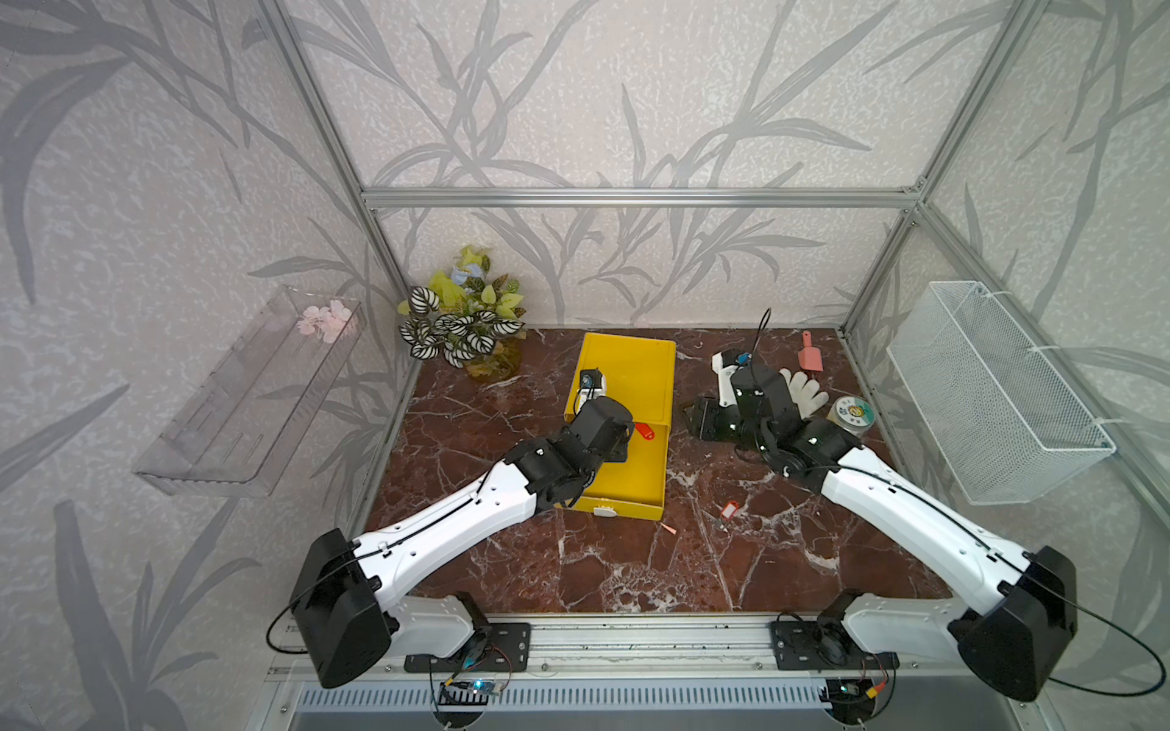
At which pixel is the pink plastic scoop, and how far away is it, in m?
(811, 360), 1.132 m
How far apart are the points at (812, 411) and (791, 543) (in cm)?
32.8
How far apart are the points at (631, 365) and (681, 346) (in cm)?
36.3
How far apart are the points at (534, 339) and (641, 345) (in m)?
0.420
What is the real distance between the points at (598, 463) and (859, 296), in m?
0.924
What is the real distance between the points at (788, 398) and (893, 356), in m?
0.469
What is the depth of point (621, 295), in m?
1.199
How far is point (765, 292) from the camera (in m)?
1.193
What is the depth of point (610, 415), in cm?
57.0
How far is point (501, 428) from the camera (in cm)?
103.2
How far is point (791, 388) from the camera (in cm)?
109.8
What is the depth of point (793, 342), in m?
1.203
